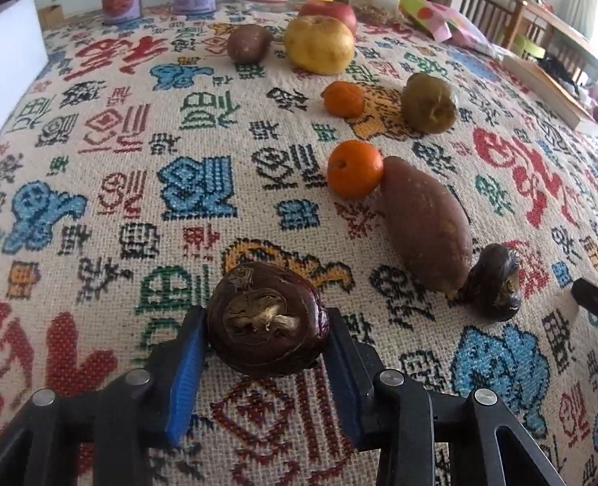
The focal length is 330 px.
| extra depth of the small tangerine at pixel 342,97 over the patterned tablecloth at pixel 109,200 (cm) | 6.1 |
